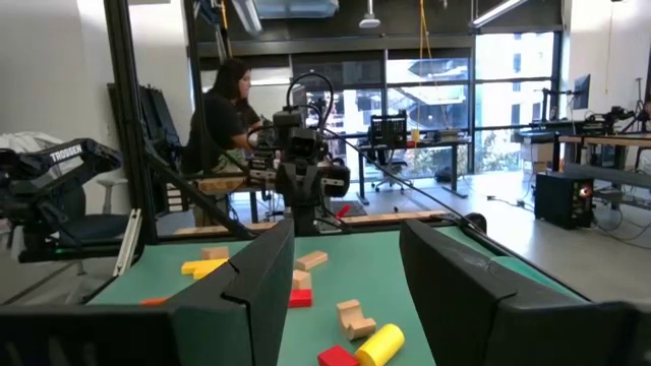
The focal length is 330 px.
On the horizontal axis of the image, the gripper is positioned relative to the yellow bar at pixel (382, 345) on the left.
The red block at pixel (301, 295) is out of line with the gripper, and to fix that it must be moved in the image to the right.
